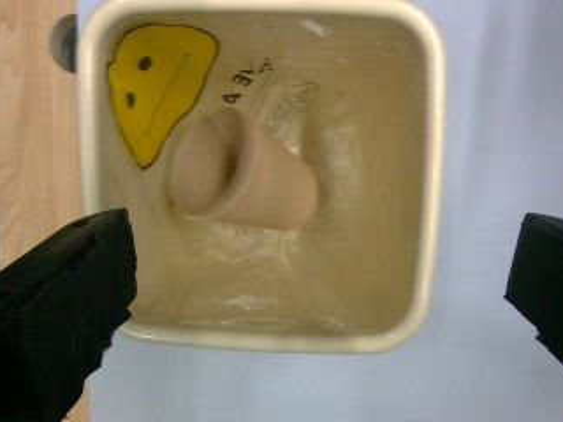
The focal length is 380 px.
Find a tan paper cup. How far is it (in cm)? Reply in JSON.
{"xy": [241, 181], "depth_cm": 21.0}
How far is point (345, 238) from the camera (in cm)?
28.2
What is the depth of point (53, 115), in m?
0.34
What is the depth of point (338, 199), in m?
0.30
